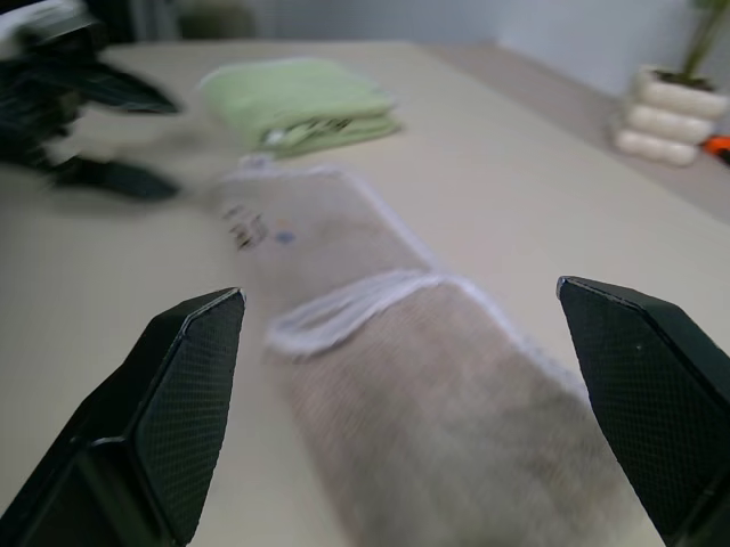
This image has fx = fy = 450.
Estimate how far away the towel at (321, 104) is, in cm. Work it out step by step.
Physical span ≈ 16.9 cm
Edges: (216, 114), (391, 98)
Span in the image = √((391 - 216)² + (114 - 98)²) = 176 px
Distance from the camera = focal length · physical span / span in the image = 450 · 16.9 / 176 = 43.2 cm
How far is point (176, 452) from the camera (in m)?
0.065
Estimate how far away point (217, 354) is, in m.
0.083
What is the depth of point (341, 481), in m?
0.192
